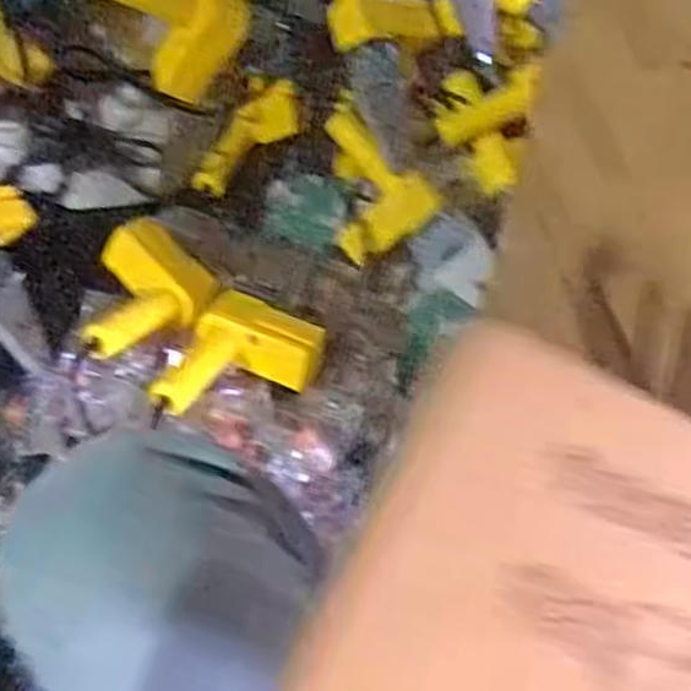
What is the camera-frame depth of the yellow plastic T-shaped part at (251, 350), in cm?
83.1
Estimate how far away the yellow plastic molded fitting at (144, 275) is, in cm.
86.3
